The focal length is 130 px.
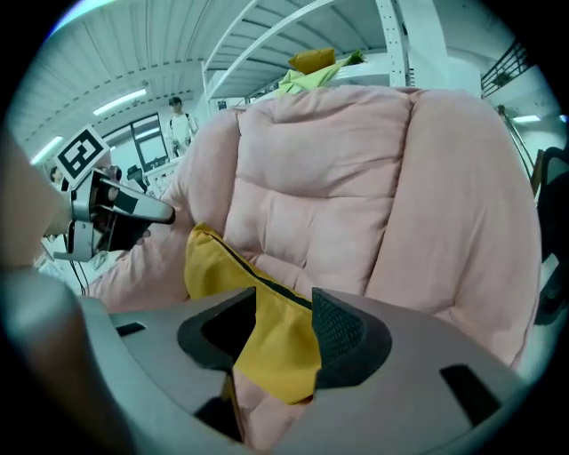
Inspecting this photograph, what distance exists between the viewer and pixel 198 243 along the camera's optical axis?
25.0 cm

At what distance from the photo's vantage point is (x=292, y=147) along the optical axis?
216 mm

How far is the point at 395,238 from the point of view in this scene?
138mm

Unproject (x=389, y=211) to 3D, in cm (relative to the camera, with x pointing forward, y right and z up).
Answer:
(16.4, 15.2, 2.0)

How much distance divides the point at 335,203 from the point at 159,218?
0.37m

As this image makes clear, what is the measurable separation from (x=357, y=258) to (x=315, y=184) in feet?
0.45

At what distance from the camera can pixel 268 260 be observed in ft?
0.93

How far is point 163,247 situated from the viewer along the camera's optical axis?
0.25m

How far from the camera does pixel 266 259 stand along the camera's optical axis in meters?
0.29

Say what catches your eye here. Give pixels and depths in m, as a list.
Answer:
- person (180, 120): 1.282 m

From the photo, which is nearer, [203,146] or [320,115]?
[320,115]

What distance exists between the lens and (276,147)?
230mm

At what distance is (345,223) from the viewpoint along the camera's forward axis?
19.7 cm

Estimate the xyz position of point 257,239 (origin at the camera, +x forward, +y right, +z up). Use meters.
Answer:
(0.287, -0.058, -0.031)

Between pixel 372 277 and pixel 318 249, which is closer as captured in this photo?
pixel 372 277

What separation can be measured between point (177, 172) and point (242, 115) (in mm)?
229

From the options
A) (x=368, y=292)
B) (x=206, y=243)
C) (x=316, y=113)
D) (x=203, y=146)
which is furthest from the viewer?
(x=203, y=146)

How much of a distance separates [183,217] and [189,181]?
0.09 m
